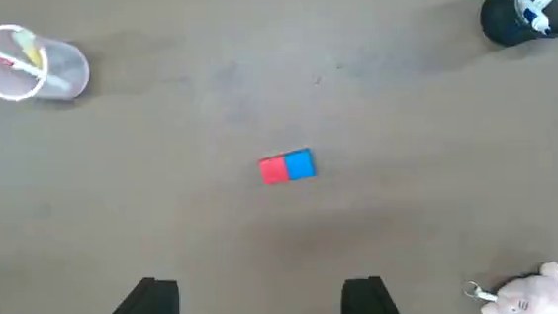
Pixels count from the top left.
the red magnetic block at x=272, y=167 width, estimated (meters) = 0.034
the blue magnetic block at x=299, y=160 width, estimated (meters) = 0.034
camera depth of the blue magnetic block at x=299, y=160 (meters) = 0.521
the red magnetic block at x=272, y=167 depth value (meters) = 0.526
